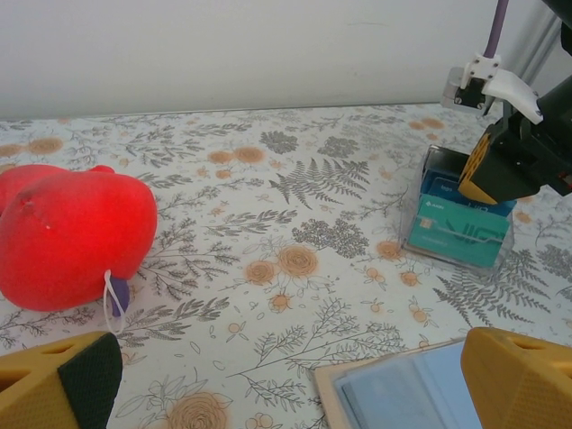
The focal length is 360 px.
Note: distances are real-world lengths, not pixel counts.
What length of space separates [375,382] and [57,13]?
1.931 ft

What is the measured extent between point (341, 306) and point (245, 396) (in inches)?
4.66

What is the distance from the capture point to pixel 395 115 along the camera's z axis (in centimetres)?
64.5

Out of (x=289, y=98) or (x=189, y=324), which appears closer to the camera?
(x=189, y=324)

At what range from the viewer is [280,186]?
452 millimetres

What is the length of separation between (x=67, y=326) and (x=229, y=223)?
0.18 metres

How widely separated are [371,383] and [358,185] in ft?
0.86

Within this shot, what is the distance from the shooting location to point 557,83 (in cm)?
77.6

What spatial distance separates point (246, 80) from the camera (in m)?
0.62

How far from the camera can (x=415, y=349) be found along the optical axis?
310 millimetres

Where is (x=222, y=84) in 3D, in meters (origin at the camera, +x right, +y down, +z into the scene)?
(-0.109, -0.226, 0.613)

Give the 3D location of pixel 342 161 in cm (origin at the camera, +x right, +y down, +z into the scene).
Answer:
(8.2, -7.6, 51.1)

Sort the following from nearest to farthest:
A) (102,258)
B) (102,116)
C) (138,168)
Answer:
(102,258) < (138,168) < (102,116)

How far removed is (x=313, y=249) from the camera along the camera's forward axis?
0.38 metres

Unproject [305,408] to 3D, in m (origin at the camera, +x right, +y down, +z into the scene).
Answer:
(0.015, 0.145, 0.262)

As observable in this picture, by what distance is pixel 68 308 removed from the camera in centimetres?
27.4

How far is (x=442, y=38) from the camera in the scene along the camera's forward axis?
691mm

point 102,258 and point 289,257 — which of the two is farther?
point 289,257

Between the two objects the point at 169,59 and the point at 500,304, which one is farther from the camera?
the point at 169,59

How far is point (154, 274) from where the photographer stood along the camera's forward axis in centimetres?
33.2

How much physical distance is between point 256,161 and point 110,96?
0.28 meters

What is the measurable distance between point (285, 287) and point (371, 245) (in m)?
0.12

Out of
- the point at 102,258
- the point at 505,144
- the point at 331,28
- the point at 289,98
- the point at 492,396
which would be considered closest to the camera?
the point at 492,396
